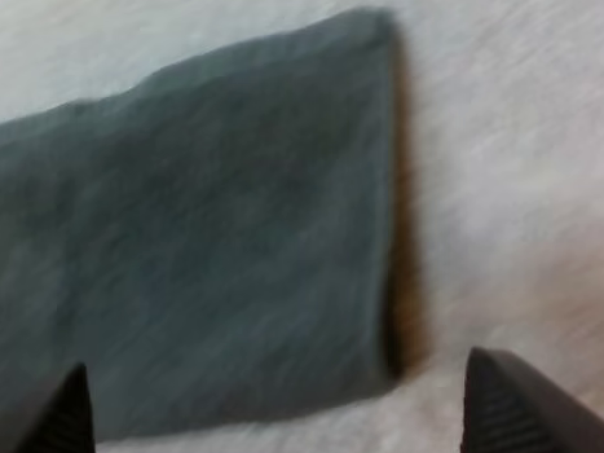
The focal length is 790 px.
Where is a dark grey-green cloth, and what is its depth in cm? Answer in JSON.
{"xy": [180, 234], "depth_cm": 32.6}
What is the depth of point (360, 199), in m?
0.29
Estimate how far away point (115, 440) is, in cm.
32.9
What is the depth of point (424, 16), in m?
0.30
